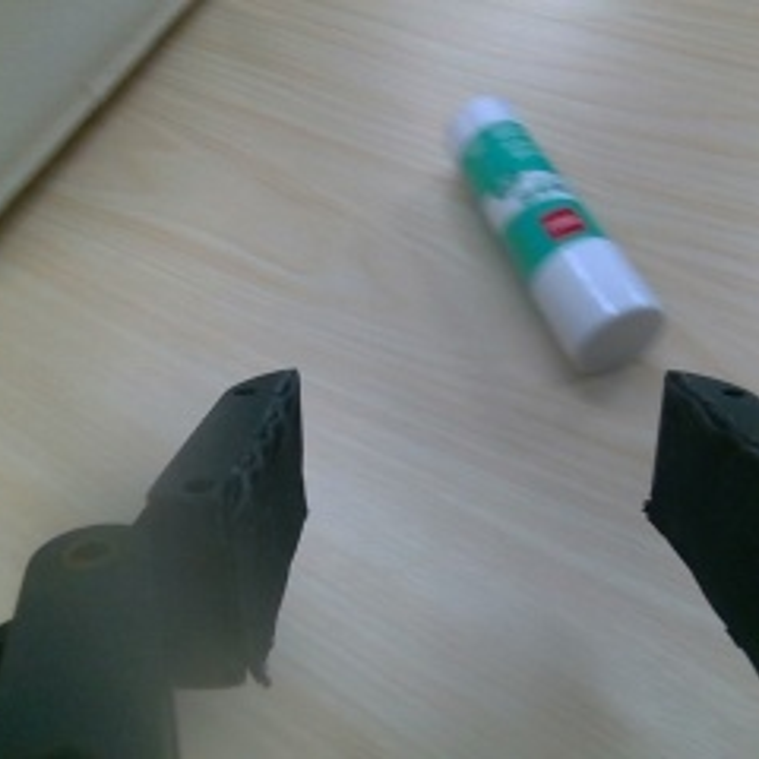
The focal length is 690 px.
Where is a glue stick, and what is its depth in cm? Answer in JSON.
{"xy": [596, 298], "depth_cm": 16.9}
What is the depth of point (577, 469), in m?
0.17
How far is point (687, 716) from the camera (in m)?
0.14
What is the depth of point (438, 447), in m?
0.17
